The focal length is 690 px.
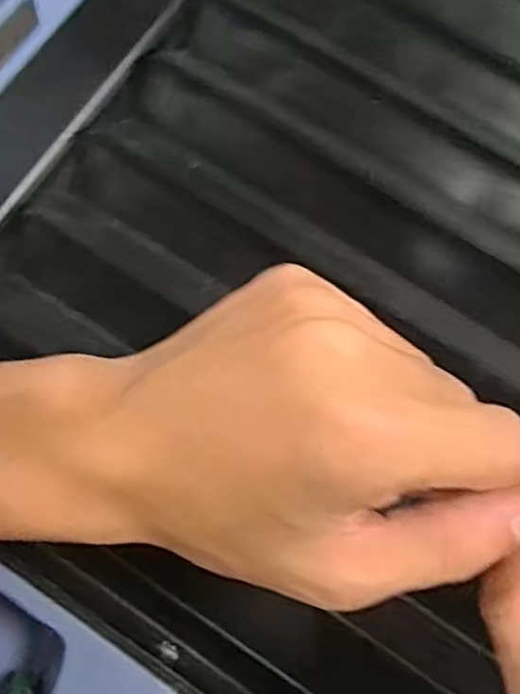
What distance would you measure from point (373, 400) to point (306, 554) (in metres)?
0.05

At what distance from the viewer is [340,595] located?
0.19 metres

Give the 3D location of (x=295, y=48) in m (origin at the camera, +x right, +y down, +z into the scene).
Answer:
(0.017, -0.142, 0.314)

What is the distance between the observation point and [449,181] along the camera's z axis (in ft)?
1.01

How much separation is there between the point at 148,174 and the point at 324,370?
15.7 cm

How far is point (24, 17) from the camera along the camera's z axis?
0.29 metres

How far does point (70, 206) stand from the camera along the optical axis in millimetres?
283

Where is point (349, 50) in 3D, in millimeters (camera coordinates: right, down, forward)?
(43, -143, 319)

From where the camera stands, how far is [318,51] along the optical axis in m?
0.32

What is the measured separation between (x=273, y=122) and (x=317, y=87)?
0.03m

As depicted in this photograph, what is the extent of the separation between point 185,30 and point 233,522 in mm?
223

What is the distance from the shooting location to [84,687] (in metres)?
0.24

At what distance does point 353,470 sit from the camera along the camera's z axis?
0.16 m

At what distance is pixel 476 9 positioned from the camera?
1.081 ft

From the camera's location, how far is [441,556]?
7.56 inches

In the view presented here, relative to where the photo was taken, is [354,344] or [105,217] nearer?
[354,344]

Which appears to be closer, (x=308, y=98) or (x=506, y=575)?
(x=506, y=575)

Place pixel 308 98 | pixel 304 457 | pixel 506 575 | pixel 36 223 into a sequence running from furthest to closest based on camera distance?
pixel 308 98 → pixel 36 223 → pixel 506 575 → pixel 304 457

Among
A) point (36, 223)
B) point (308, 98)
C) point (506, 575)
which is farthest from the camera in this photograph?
point (308, 98)

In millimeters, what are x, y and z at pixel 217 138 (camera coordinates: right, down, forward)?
(-19, -94, 298)

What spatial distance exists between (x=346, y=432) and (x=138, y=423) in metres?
0.06

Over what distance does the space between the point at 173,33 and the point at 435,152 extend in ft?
0.43

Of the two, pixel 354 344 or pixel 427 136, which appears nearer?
pixel 354 344
